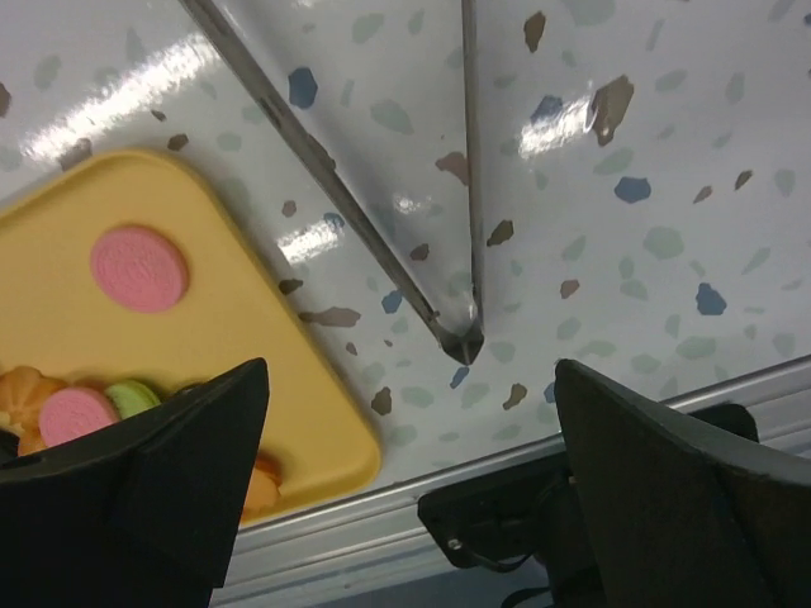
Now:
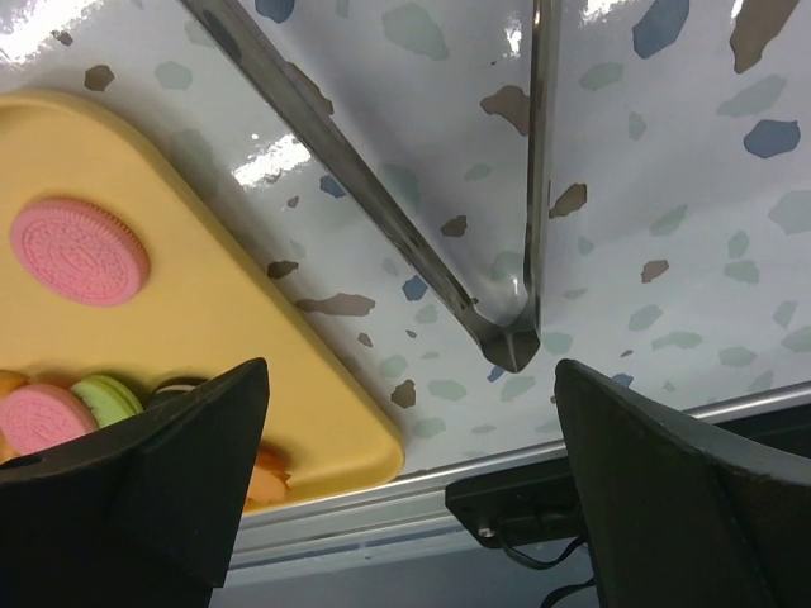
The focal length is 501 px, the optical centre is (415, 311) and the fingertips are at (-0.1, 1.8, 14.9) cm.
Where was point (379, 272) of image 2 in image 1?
[364, 289]
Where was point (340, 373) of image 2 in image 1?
[331, 378]
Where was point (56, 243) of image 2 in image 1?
[123, 260]
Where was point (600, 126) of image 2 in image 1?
[516, 179]
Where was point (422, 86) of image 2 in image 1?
[397, 152]
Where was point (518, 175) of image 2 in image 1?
[463, 214]
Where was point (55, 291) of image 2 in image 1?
[113, 300]
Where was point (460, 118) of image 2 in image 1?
[422, 173]
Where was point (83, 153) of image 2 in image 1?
[157, 192]
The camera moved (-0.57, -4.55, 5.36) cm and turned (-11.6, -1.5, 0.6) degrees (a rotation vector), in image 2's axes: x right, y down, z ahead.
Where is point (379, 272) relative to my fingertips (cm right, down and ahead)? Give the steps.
Match in image 1: (364, 289)
Lens distortion: small
With the camera's turn undone = (364, 289) rotated by (11.6, 1.5, -0.6) degrees = (375, 186)
Shift in y = 186 − 272 = -86 px
Pixels from centre = 186 − 311 = -125 px
Depth = (focal length × move down − pixels from centre × move ahead) / shift = (501 × (-4.55) − (-125) × 5.36) / (-86) = (-2279.55 − (-670)) / (-86) = -1609.55 / (-86) = 18.7 cm
Right of the camera = (x − centre x) × depth / focal length = (379 − 415) × 18.7 / 501 = -1.3 cm
Down from the camera = (y − centre y) × depth / focal length = (272 − 311) × 18.7 / 501 = -1.5 cm
Offset = (right, down, depth) − fingertips = (-1.3, -1.5, 18.7) − (-0.1, 1.8, 14.9) = (-1.2, -3.3, 3.8) cm
Between the fingers? no
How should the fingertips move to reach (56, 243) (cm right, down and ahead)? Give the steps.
Match in image 1: (123, 260)
Lens distortion: small
With the camera's turn undone = (123, 260) rotated by (11.6, 1.5, -0.6) degrees = (128, 159)
Shift in y = 159 − 243 = -84 px
Pixels from centre = 159 − 311 = -152 px
Depth = (focal length × move down − pixels from centre × move ahead) / shift = (501 × (-4.55) − (-152) × 5.36) / (-84) = (-2279.55 − (-814.72)) / (-84) = -1464.83 / (-84) = 17.4 cm
Right of the camera ≈ -12.7 cm
Down from the camera ≈ -2.4 cm
Offset = (right, down, depth) − fingertips = (-12.7, -2.4, 17.4) − (-0.1, 1.8, 14.9) = (-12.6, -4.2, 2.5) cm
Between the fingers? no
